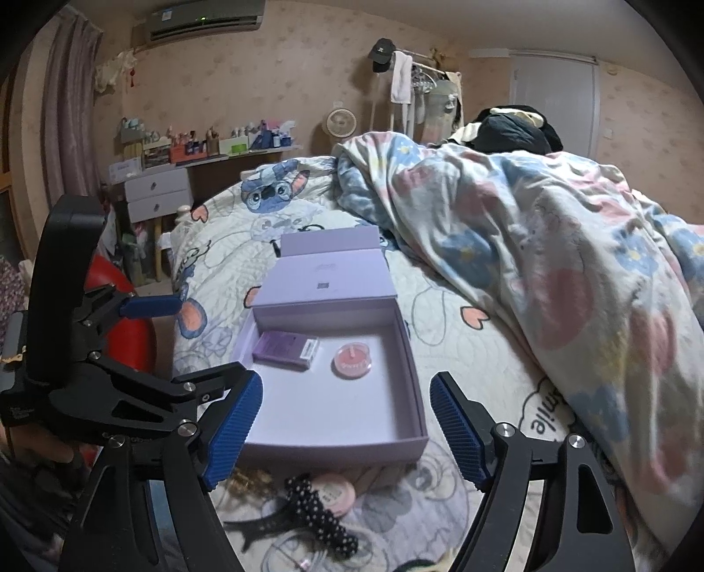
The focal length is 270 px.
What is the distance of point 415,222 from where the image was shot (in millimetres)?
587

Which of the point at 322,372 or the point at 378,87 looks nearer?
the point at 322,372

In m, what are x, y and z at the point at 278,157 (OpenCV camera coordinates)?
(-0.480, -1.003, 1.667)

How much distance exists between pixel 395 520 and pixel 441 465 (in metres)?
0.081

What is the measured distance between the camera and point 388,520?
205mm

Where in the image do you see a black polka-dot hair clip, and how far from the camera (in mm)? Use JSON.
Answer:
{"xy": [317, 515], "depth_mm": 187}

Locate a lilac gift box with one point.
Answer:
(405, 353)

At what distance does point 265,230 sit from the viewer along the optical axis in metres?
0.693

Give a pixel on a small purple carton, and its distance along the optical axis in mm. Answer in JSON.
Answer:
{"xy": [286, 347], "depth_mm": 378}

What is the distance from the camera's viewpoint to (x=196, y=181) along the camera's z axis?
1449 mm

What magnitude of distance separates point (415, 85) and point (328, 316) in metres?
1.821

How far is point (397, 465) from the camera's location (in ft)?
0.823

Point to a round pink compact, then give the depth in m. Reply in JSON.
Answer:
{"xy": [352, 361], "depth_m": 0.358}

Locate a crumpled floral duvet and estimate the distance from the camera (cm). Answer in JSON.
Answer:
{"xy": [550, 264], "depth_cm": 32.3}

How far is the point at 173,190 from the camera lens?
119.2cm

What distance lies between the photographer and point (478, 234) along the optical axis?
473mm

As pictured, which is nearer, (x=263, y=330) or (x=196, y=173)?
(x=263, y=330)

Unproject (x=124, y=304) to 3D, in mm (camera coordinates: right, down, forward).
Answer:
(-177, 3, 162)

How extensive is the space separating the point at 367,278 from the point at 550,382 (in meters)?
0.346

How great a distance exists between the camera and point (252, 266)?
567 millimetres

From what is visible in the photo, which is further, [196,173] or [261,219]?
[196,173]

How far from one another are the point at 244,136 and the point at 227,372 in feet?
5.803
